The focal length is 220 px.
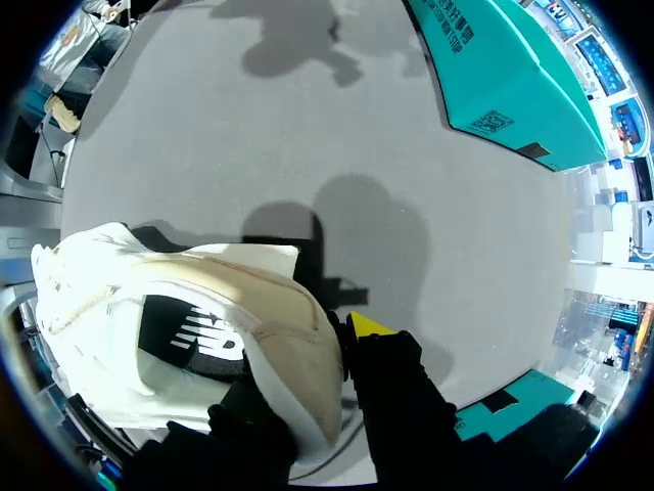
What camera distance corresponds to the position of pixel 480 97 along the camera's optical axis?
0.461 feet

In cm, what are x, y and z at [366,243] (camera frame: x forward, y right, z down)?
(19.2, 3.1, 0.7)

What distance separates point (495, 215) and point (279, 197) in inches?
9.64

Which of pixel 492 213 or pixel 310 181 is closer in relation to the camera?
pixel 310 181

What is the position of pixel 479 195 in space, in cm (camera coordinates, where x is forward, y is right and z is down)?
(20.5, 17.1, -4.6)

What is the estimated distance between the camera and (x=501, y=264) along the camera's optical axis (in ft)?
0.688

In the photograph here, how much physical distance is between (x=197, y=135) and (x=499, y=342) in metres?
0.456

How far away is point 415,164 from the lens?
0.645ft

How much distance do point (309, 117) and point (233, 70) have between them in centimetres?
12.0

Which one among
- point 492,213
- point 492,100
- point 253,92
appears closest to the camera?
point 492,100

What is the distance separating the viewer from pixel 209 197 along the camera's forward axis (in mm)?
177

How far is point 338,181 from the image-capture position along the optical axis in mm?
189

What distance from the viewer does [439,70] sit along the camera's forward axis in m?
0.190

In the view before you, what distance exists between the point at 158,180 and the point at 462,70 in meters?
0.346

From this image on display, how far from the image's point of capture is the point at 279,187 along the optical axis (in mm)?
184

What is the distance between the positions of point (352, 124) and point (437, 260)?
0.521 ft

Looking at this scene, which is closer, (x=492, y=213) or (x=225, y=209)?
(x=225, y=209)

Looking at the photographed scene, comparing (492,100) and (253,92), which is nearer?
(492,100)

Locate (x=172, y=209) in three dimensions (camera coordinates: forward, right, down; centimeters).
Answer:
(17.2, -15.8, -2.6)

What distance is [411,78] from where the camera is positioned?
19.7 cm

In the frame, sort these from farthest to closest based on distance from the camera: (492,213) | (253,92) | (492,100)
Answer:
(492,213)
(253,92)
(492,100)

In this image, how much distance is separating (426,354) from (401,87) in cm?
30.3

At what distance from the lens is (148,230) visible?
0.554ft
